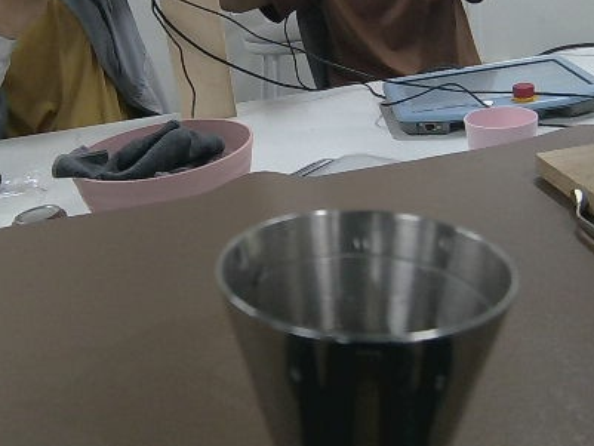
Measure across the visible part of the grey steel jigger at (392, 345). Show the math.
True size: about 6.6 cm
Opposite edges: (240, 345), (489, 345)
Apparent size = 489 - 240 = 249 px
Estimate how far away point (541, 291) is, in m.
0.38
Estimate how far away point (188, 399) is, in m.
0.33
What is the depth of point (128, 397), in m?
0.33
